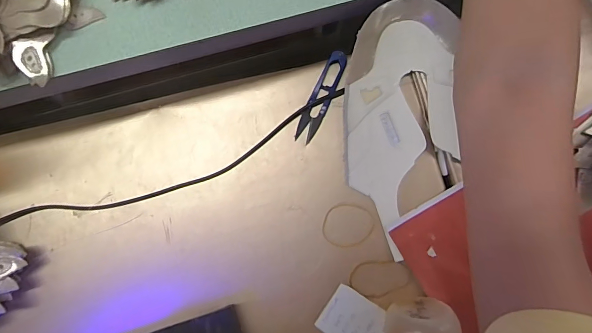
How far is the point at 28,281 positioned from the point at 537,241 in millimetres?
439

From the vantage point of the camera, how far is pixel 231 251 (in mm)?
373

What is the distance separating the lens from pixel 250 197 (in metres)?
0.38

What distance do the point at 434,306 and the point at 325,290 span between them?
4.10 inches

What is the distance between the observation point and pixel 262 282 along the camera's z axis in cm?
37.3

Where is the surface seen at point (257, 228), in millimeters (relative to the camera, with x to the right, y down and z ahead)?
(-40, 64, 374)

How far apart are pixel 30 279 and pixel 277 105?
0.997 feet

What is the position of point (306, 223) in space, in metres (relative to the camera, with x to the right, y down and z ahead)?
(0.010, 0.059, 0.376)

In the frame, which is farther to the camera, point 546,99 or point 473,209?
point 473,209

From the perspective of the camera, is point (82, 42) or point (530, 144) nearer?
point (530, 144)

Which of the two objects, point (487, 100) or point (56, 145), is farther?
point (56, 145)

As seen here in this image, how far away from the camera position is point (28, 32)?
33.7cm

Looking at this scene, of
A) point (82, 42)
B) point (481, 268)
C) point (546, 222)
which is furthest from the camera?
point (82, 42)

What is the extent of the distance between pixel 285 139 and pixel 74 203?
22.9cm

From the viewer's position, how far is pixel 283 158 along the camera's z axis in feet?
1.25

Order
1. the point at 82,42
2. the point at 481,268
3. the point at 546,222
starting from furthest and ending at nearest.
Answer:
the point at 82,42 → the point at 481,268 → the point at 546,222

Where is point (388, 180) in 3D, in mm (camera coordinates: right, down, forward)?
(97, 15, 380)

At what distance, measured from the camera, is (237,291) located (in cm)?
37.1

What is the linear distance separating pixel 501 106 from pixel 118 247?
362 mm

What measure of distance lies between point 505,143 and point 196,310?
0.31 meters

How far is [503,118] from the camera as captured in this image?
231 mm

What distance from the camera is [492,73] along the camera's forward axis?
237mm

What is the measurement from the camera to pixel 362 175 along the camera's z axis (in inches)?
14.99
